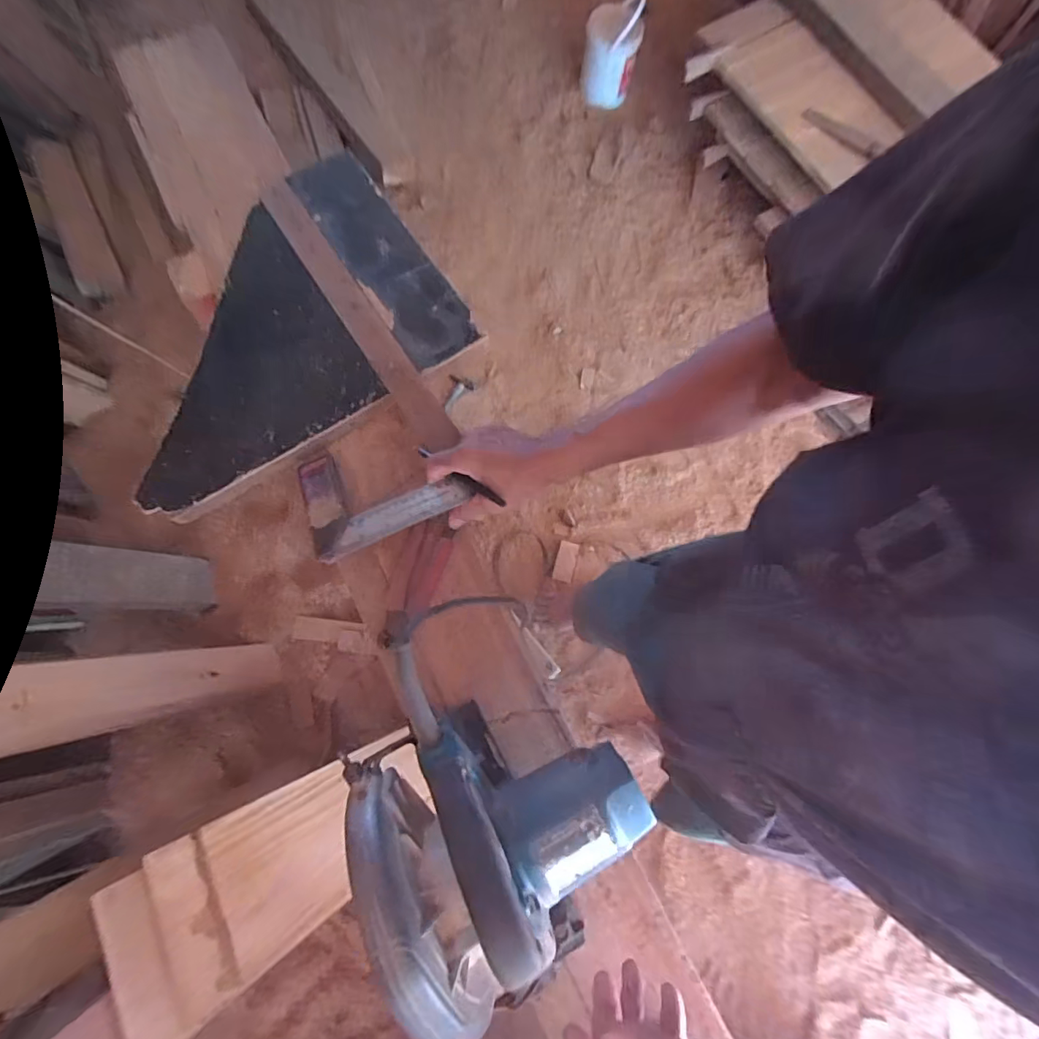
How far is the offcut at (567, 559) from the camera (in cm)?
132.6
